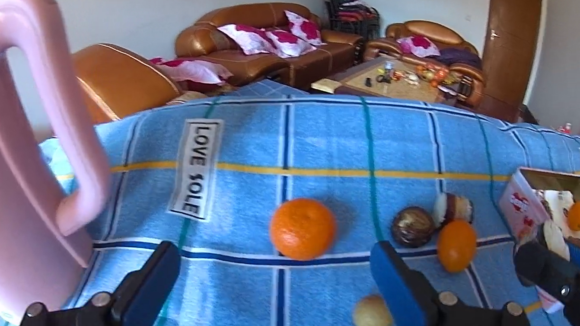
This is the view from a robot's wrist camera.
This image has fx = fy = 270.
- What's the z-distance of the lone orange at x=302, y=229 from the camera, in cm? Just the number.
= 17.0
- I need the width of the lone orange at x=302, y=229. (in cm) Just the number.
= 4.8
